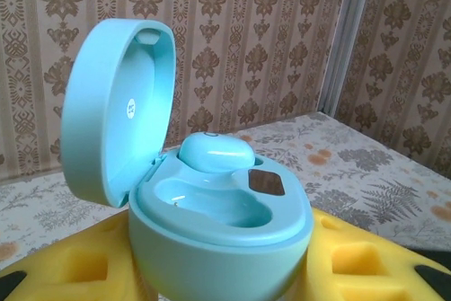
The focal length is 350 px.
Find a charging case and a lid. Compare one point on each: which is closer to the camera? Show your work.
Charging case: pixel (220, 240), depth ~ 5.8 cm
Lid: pixel (140, 68), depth ~ 9.5 cm
Comparison: 5.8 < 9.5
Closer: charging case
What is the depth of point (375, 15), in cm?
87.7
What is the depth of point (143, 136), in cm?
10.1
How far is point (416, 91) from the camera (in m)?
0.819
